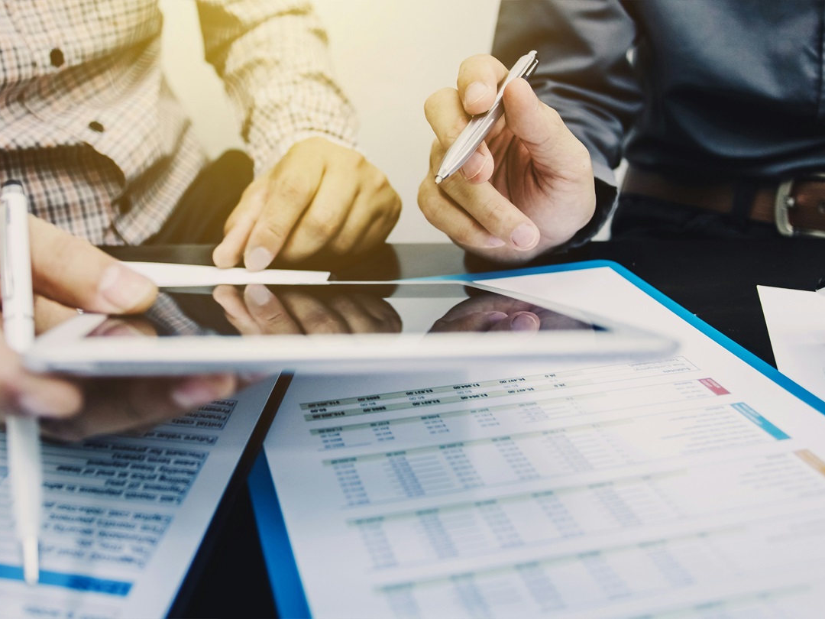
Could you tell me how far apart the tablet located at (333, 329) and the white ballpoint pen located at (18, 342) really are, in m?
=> 0.117
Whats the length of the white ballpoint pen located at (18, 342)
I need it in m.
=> 0.150
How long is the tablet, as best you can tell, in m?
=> 0.214
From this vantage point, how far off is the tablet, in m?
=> 0.237
